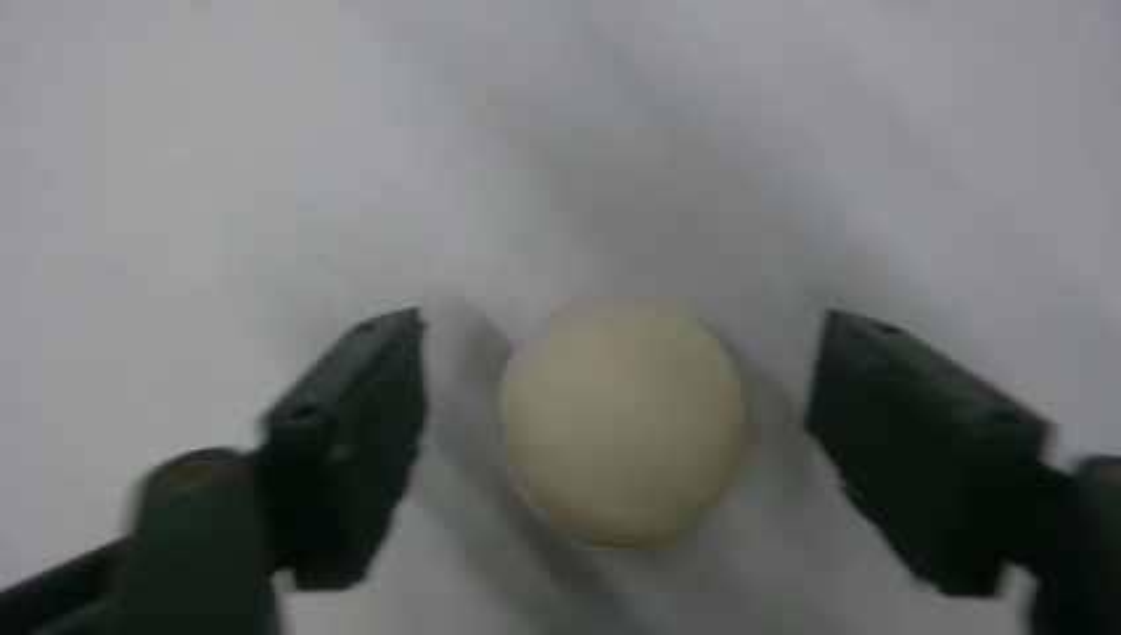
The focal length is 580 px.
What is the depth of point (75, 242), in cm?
11.6
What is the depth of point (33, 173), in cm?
11.7
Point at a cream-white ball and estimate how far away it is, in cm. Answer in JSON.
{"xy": [619, 390], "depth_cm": 8.0}
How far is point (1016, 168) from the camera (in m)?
0.12
